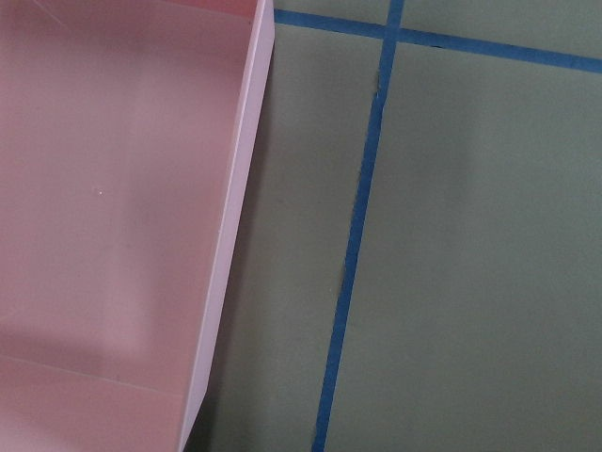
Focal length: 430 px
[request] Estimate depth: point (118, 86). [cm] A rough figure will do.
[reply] Roughly 34 cm from the viewpoint.
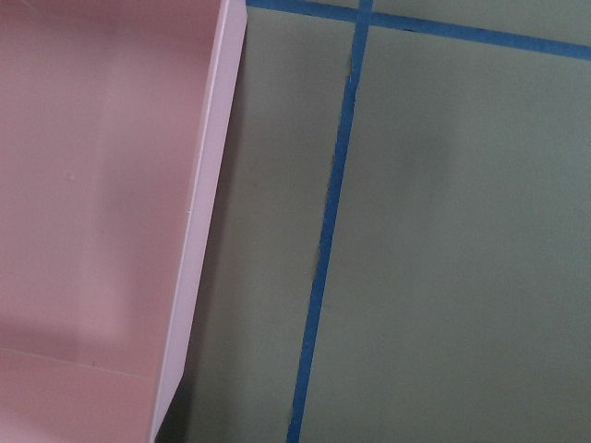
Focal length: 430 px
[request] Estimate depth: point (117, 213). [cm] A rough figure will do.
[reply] Roughly 34 cm from the viewpoint.
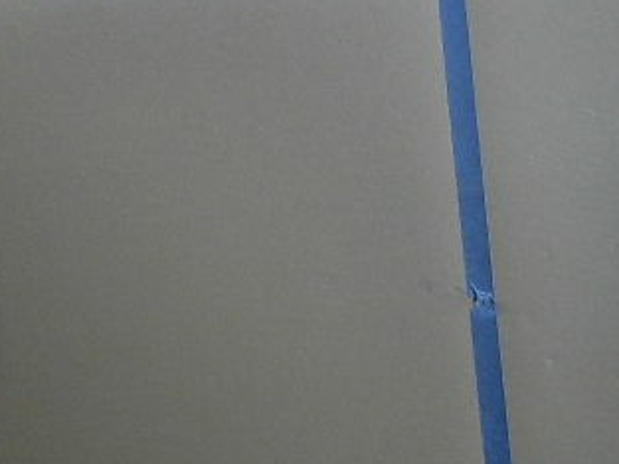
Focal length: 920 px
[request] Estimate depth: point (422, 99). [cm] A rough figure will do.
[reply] Roughly 34 cm from the viewpoint.
